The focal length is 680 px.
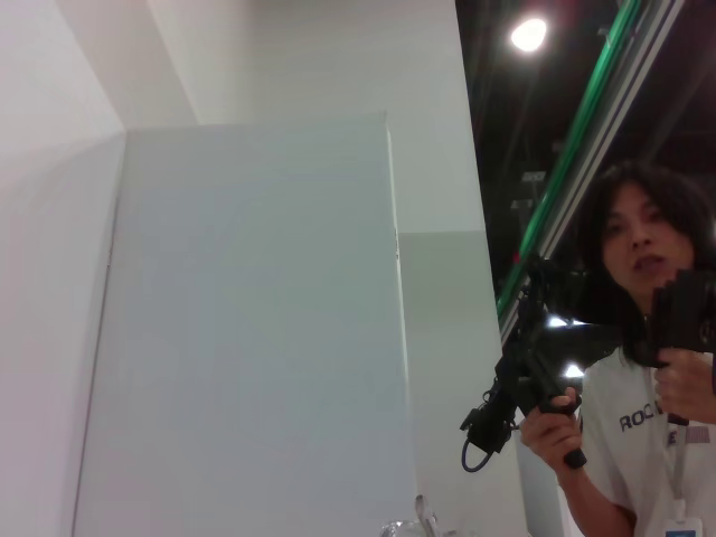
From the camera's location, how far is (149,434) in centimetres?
80.8

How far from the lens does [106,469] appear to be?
792 mm

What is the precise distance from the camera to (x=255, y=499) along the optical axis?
0.776 meters

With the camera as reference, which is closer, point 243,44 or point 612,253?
point 612,253

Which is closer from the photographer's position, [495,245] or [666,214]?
[666,214]

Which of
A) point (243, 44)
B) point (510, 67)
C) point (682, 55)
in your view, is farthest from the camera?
point (510, 67)

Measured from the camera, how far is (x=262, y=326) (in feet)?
2.825

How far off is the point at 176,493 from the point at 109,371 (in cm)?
17.3

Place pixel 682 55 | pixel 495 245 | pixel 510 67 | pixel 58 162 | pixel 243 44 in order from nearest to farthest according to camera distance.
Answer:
pixel 58 162, pixel 243 44, pixel 682 55, pixel 510 67, pixel 495 245

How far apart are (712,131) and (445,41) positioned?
2.036 meters

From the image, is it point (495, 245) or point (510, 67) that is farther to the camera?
point (495, 245)

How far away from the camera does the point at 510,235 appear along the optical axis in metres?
5.294

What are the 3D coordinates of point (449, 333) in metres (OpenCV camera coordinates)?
(0.278, 0.176, 1.932)

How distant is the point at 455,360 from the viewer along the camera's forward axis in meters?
1.897

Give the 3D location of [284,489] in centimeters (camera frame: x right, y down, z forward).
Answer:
(-7.6, 24.8, 77.9)

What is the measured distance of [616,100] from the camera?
2.901m

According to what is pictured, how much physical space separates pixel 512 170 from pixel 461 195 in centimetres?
279.5

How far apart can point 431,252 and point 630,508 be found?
1178mm

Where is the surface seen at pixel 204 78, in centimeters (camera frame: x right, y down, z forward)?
(-34.0, -44.7, 158.4)

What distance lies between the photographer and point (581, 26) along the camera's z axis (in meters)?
3.615

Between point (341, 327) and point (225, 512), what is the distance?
255mm

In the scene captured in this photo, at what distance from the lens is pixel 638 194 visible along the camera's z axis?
1027 mm

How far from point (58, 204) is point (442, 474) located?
1.289 m
